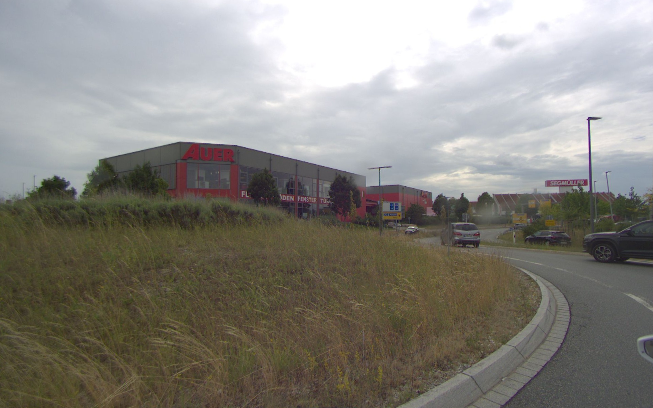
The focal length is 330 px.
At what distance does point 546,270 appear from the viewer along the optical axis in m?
9.21

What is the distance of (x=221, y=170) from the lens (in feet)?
161

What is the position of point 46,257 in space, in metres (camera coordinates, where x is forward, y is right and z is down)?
(4.98, -4.20, 0.73)

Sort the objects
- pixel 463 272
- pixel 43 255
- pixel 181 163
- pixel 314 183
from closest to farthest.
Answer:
pixel 43 255
pixel 463 272
pixel 181 163
pixel 314 183

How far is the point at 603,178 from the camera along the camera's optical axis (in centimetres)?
4419

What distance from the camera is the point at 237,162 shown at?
47.7 metres

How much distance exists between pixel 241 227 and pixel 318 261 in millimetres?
3338

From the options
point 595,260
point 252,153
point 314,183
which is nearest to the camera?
point 595,260

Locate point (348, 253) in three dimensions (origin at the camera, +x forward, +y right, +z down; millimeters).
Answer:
(7817, 448, 1050)

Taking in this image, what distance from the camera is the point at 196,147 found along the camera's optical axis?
45769 millimetres

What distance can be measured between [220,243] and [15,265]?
3.10m

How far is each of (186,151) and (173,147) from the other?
6.38 ft

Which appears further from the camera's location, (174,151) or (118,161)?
(118,161)

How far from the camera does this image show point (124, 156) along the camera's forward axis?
5284 centimetres

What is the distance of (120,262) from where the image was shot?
16.4ft

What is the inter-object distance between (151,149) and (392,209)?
37.0 metres

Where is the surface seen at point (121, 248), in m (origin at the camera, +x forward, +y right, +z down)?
(5.74, -3.56, 0.69)

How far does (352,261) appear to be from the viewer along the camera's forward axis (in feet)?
23.7

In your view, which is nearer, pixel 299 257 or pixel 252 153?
pixel 299 257

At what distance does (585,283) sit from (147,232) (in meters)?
9.72

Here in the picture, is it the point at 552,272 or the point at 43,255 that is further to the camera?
the point at 552,272

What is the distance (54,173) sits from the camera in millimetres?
48641

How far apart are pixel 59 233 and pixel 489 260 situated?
9.59 metres
